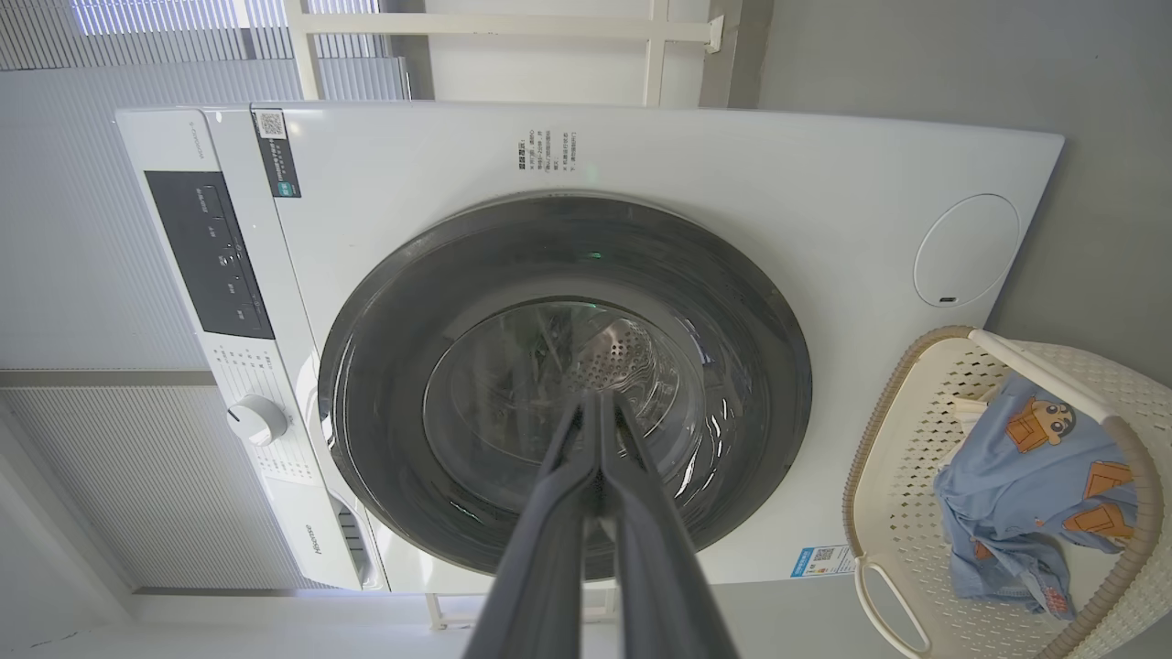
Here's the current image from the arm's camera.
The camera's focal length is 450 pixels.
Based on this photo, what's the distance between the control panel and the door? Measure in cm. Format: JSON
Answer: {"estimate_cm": 18.0}
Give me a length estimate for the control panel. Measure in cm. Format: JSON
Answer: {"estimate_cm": 14.8}
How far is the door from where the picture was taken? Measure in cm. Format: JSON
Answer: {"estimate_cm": 39.5}
